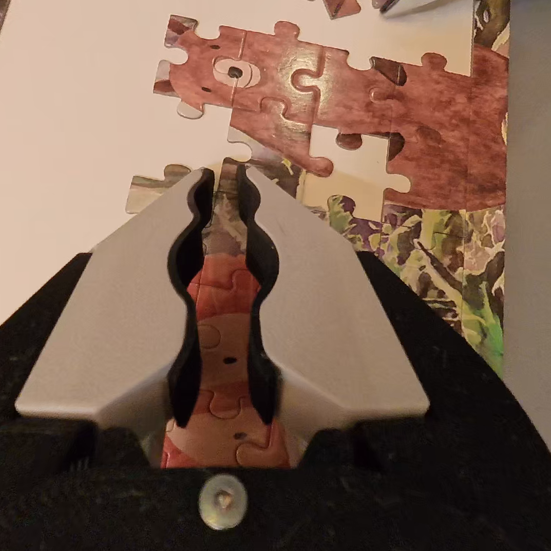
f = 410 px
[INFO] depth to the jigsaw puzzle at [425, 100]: 16.7 cm
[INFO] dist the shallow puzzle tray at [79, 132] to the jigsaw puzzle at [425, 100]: 13.7 cm
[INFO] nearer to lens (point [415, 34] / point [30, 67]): Point [30, 67]
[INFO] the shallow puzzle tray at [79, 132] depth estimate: 14.0 cm
